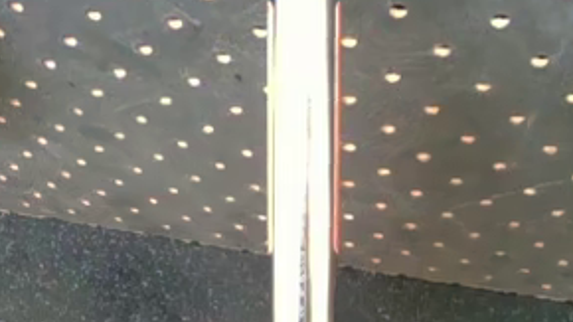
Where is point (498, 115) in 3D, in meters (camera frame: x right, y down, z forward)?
(0.064, -0.013, 0.196)

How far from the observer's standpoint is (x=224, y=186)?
0.28m

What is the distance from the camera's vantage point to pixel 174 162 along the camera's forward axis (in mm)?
268

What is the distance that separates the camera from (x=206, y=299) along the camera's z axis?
0.32 metres

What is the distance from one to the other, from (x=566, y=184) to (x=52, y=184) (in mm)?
227

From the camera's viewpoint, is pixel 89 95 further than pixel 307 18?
Yes

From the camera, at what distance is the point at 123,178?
291mm

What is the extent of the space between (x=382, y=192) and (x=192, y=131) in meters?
0.08

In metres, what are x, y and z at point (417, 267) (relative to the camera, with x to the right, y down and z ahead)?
(0.061, 0.050, 0.298)

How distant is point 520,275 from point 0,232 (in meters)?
0.27

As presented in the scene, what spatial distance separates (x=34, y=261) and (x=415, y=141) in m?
0.22

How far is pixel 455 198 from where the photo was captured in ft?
0.79

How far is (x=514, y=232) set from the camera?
251 millimetres

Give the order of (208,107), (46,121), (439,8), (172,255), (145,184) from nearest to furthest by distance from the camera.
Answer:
(439,8) < (208,107) < (46,121) < (145,184) < (172,255)

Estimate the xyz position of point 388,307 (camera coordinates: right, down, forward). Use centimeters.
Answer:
(4.9, 7.0, 30.3)

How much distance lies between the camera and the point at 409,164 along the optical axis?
0.753 feet

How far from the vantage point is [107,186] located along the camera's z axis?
300 millimetres

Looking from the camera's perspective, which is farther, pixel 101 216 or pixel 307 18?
pixel 101 216

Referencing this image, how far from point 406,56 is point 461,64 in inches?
0.61

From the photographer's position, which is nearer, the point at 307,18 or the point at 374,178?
the point at 307,18

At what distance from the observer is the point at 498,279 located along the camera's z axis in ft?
0.95

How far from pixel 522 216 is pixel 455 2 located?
0.11m

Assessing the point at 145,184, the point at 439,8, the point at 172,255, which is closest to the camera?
the point at 439,8
